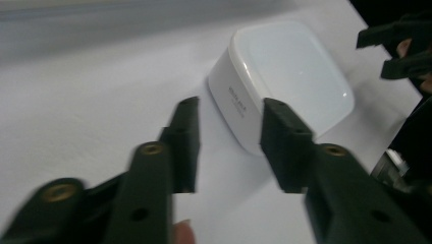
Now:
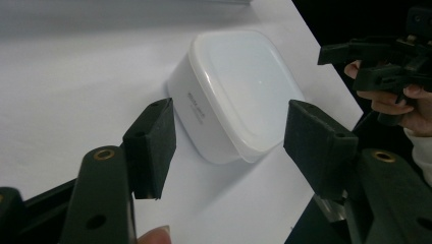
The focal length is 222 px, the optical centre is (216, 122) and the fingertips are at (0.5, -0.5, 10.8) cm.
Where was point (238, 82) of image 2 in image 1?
[279, 74]
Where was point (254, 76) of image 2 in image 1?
[294, 67]
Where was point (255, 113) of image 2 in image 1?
[296, 104]
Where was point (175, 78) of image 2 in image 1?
[216, 74]
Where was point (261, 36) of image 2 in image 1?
[301, 24]
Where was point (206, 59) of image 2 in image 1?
[246, 53]
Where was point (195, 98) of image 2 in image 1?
[235, 92]
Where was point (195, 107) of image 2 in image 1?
[236, 101]
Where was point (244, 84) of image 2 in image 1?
[284, 76]
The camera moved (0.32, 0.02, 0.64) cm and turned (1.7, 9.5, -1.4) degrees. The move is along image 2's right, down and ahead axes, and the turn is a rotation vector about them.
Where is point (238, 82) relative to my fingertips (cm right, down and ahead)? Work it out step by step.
Match in image 1: (279, 74)
Lens distortion: small
With the camera's turn undone = (279, 74) rotated by (-1.7, -9.5, 1.4) degrees = (241, 83)
Disparity in x = 241 - 238 = 3 px, too small to triangulate
Depth by eye: about 18.3 cm
Right of the camera = (x - centre x) * depth / focal length = (238 - 216) * 18.3 / 222 = 1.8 cm
Down from the camera = (y - centre y) * depth / focal length = (82 - 122) * 18.3 / 222 = -3.3 cm
From the fingertips = (right, down, depth) - fingertips = (1.8, -3.3, 18.3) - (0.5, -0.5, 10.8) = (1.3, -2.8, 7.5) cm
Between the fingers? no
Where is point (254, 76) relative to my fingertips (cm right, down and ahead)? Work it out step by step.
Match in image 1: (294, 67)
Lens distortion: small
With the camera's turn undone = (294, 67) rotated by (-1.7, -9.5, 1.4) degrees = (255, 78)
Disparity in y = 78 - 76 = 2 px, too small to triangulate
Depth by eye: about 20.0 cm
Right of the camera = (x - centre x) * depth / focal length = (254 - 216) * 20.0 / 222 = 3.4 cm
Down from the camera = (y - centre y) * depth / focal length = (76 - 122) * 20.0 / 222 = -4.1 cm
From the fingertips = (right, down, depth) - fingertips = (3.4, -4.1, 20.0) - (0.5, -0.5, 10.8) = (2.9, -3.6, 9.2) cm
Between the fingers? no
